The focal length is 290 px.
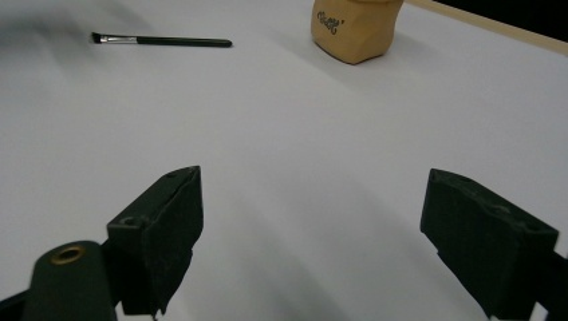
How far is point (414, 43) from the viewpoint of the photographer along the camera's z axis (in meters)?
0.312

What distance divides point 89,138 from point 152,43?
0.144m

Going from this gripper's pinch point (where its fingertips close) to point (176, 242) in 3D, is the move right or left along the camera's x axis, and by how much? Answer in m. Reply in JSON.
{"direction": "left", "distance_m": 0.038}

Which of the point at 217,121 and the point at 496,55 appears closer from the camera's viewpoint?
the point at 217,121

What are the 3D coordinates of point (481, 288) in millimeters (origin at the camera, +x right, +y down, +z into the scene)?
(51, 33, 74)

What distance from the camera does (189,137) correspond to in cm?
21.5

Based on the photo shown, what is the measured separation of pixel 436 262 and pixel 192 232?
0.129 metres

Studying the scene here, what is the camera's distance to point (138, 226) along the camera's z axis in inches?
2.49

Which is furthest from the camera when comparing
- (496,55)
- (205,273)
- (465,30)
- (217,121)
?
(465,30)

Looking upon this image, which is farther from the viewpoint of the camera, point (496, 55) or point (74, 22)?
point (74, 22)

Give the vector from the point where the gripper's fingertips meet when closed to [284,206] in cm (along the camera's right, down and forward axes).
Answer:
(-0.8, 1.9, 6.2)

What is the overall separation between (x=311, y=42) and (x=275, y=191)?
0.652 ft

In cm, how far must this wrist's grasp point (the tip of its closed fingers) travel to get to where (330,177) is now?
8.0

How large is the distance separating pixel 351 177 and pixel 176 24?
11.21 inches

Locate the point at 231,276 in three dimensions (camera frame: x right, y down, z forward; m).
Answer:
(-0.026, 0.059, 0.148)

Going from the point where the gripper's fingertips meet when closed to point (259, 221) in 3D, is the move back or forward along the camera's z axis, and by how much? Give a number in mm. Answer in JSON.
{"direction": "forward", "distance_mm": 56}

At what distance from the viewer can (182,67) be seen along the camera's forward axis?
278 mm

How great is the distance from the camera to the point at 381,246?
158 mm

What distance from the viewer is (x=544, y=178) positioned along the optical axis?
0.189m

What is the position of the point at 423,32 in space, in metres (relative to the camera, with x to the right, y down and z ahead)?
(0.162, -0.148, 0.331)

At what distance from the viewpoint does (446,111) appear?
0.234 meters

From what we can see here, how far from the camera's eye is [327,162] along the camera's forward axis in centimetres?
19.7

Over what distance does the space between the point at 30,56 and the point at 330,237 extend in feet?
1.137

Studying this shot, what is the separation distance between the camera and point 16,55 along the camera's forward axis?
0.295 metres

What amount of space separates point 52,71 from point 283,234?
27.7 cm

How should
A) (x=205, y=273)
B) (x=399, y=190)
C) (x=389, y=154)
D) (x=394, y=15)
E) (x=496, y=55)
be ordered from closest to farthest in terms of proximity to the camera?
(x=205, y=273), (x=399, y=190), (x=389, y=154), (x=394, y=15), (x=496, y=55)

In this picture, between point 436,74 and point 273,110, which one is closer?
point 273,110
